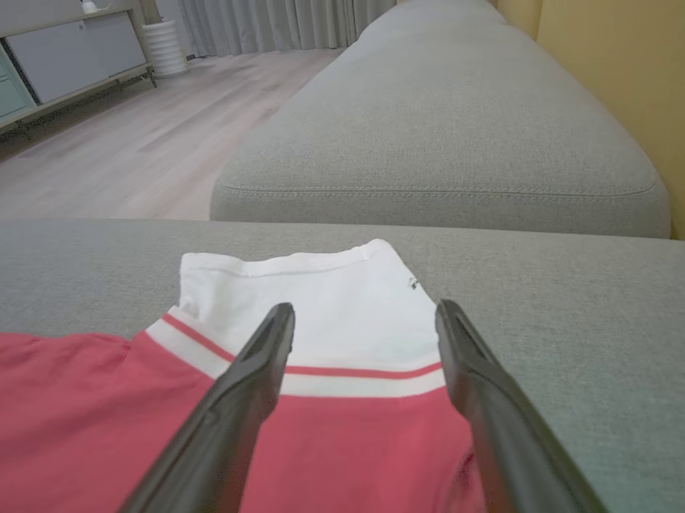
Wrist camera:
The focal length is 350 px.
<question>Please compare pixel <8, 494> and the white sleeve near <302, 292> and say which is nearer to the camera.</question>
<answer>Pixel <8, 494> is closer to the camera.</answer>
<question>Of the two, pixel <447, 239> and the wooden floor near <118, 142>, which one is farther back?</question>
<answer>The wooden floor near <118, 142> lies farther out.</answer>
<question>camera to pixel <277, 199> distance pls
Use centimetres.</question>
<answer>About 44.5 centimetres.</answer>
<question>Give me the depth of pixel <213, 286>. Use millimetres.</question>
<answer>About 190 millimetres from the camera.</answer>
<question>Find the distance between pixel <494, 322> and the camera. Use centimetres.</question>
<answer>Its depth is about 17.3 centimetres.</answer>
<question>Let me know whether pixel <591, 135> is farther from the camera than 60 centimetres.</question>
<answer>no</answer>
